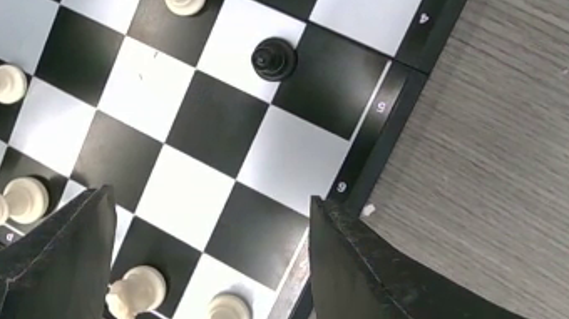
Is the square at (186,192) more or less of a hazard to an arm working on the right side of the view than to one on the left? less
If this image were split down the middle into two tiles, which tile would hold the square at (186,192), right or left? left
